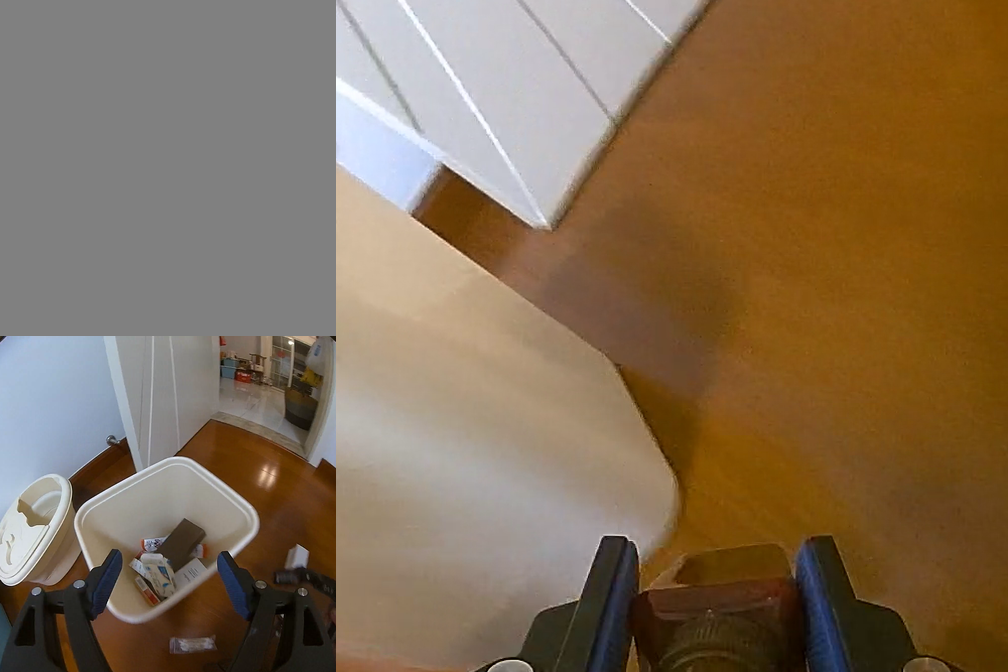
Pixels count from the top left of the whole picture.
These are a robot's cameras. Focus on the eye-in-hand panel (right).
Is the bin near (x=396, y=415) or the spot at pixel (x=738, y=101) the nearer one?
the bin near (x=396, y=415)
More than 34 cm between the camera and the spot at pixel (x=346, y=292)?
no
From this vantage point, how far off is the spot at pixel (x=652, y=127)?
61.8 cm
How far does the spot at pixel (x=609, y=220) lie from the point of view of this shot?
57.8 cm
